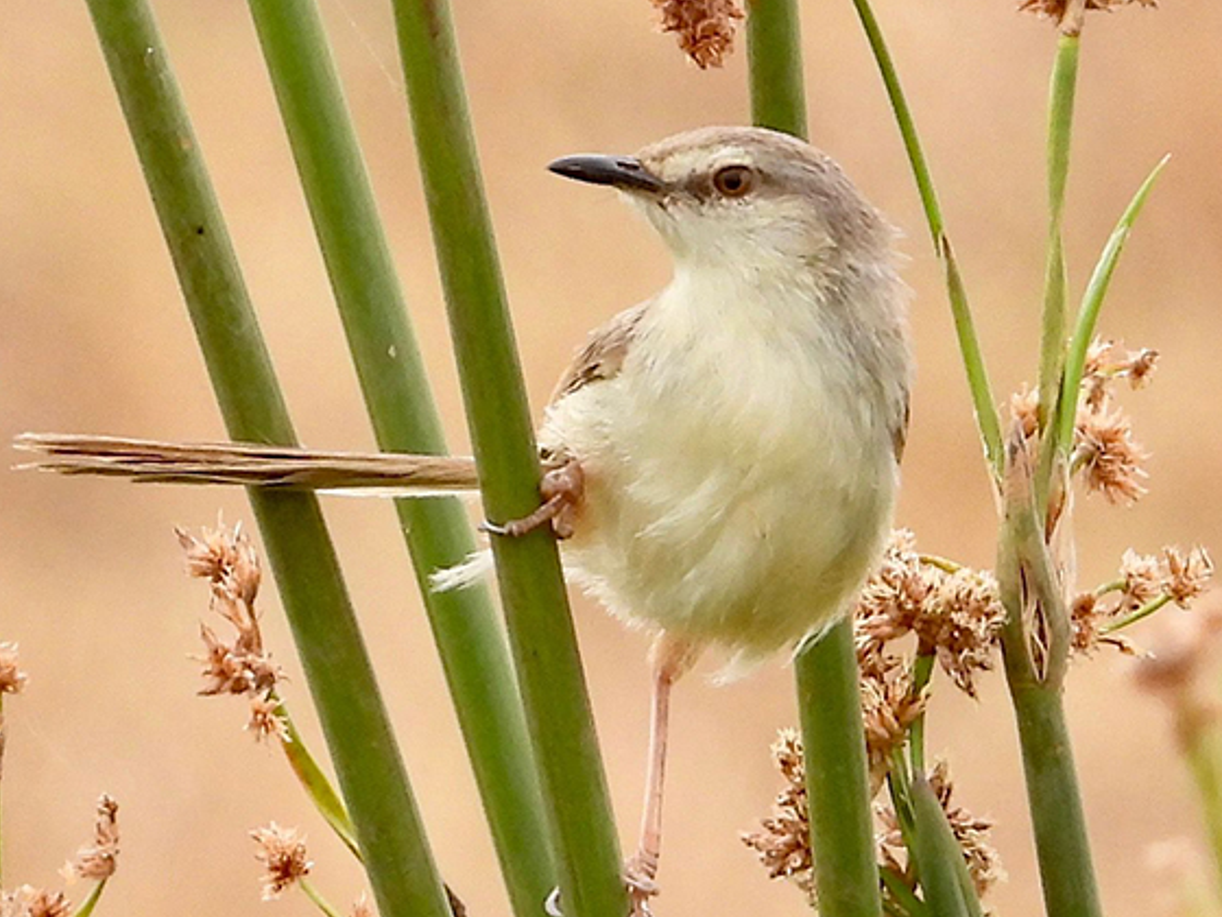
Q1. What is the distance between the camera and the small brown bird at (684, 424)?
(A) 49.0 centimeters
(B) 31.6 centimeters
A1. (B) 31.6 centimeters

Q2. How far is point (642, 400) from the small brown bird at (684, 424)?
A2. 0.6 centimeters

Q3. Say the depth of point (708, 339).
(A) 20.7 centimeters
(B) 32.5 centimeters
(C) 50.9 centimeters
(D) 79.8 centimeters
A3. (B) 32.5 centimeters

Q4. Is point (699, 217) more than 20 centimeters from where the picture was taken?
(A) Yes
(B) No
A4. (A) Yes

